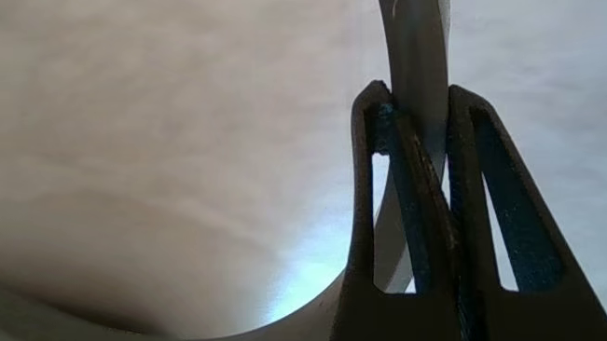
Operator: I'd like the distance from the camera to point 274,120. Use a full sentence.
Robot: From where the picture was taken, point 274,120 is about 38.6 cm away.
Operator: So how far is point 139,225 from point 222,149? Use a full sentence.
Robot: The actual distance between point 139,225 and point 222,149 is close to 10.4 cm.
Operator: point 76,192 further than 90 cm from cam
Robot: no
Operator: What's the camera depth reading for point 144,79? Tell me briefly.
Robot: The camera's distance to point 144,79 comes out to 36.2 cm.
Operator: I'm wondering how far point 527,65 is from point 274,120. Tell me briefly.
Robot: The 3D distance between point 274,120 and point 527,65 comes to 16.1 cm.
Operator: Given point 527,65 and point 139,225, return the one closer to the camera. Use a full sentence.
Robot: Checking point 527,65 against point 139,225, the one with less depth is point 527,65.
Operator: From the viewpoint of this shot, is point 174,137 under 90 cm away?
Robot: yes
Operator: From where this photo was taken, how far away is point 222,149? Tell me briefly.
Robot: The image puts point 222,149 at a depth of 40.6 cm.
